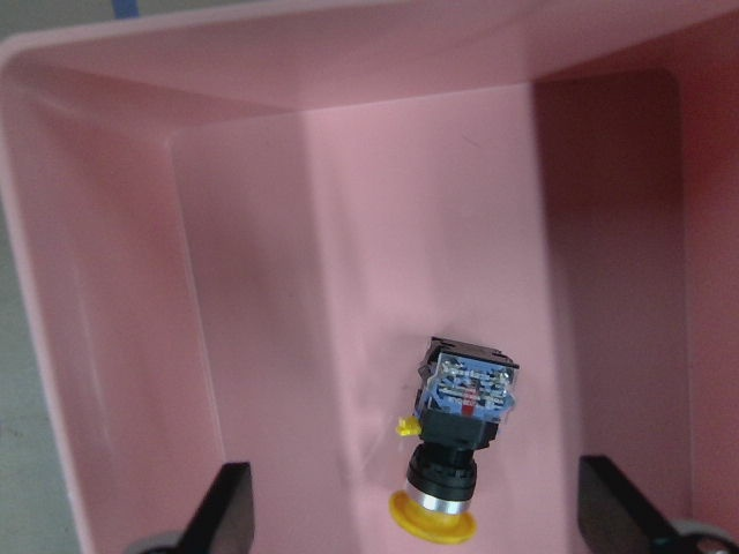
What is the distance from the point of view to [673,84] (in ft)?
0.748

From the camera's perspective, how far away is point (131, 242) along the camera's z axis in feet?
0.611

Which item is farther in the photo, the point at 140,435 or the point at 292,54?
the point at 140,435

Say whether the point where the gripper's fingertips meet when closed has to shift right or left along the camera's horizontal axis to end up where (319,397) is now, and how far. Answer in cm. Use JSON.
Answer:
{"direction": "left", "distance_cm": 3.6}

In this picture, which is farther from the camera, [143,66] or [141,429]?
[141,429]

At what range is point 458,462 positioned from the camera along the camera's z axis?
220 millimetres

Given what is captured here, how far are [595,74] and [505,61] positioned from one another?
0.186ft

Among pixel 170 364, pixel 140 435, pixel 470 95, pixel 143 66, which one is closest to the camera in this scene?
pixel 143 66

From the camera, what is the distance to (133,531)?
168mm

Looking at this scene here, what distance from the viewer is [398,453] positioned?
24.8 cm

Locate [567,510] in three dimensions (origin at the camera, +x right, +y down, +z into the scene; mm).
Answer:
(93, 110, 254)

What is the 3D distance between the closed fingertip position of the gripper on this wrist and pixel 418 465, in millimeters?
66

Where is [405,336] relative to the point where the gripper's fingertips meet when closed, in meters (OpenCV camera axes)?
(0.003, -0.032, 0.080)

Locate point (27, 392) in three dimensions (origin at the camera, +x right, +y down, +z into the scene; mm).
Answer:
(-157, 52, 243)

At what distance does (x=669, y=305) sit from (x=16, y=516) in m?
0.319

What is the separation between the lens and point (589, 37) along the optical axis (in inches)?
7.00

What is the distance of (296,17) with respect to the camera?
130mm

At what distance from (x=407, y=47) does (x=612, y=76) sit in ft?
0.368

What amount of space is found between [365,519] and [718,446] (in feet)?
0.531

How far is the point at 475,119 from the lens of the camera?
228 millimetres

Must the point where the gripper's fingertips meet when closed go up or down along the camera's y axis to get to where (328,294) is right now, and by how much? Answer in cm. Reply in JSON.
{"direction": "up", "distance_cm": 5.1}

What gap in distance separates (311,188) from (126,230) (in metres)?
0.077

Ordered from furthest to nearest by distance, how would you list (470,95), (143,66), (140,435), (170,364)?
(470,95) > (170,364) > (140,435) > (143,66)

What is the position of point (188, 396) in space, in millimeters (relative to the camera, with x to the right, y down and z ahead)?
(-74, 48, 218)

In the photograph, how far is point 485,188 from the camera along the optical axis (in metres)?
0.232

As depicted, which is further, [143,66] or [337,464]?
[337,464]

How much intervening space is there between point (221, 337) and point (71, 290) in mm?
90
